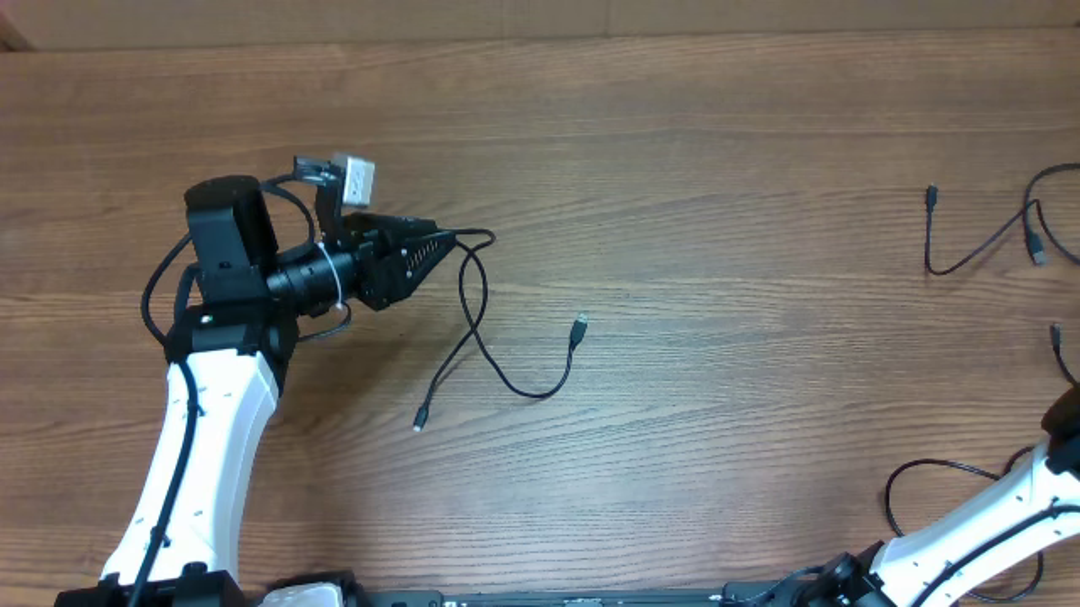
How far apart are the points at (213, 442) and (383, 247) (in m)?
0.241
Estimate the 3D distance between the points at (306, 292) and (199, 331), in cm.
10.6
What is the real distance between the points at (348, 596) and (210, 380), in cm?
27.9
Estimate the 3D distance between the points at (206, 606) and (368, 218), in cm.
39.3
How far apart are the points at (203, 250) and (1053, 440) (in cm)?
64.7
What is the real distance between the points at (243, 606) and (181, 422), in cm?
13.0
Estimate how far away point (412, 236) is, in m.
0.683
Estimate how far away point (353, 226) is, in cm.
68.0
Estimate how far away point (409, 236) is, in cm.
67.9
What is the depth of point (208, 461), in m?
0.471
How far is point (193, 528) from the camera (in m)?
0.435
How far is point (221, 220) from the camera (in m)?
0.573
